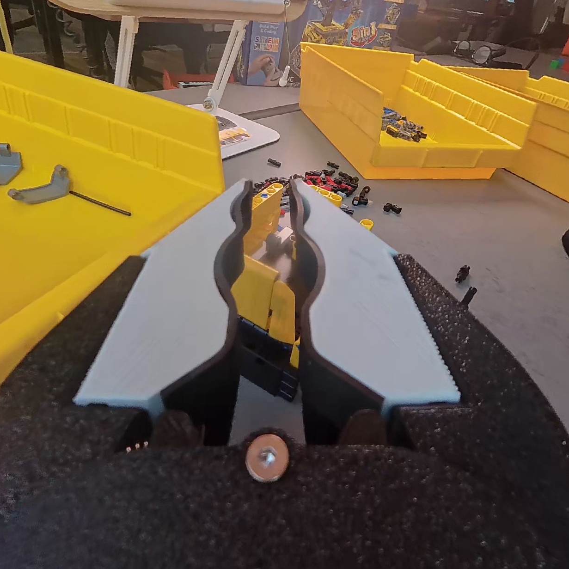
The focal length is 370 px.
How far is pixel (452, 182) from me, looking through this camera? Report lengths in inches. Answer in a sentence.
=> The distance from the camera to pixel (452, 182) is 18.0 in.
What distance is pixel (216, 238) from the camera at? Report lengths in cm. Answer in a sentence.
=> Pixel (216, 238) appears at a camera distance of 10.1 cm.
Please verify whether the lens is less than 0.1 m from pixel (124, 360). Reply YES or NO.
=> YES.
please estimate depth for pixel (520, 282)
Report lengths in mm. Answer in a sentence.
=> From the lens, pixel (520, 282) is about 324 mm away.
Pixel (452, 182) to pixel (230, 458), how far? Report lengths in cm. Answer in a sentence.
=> The estimated distance from pixel (230, 458) to pixel (452, 182) is 48.2 cm.
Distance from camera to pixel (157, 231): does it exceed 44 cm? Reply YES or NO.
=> NO.
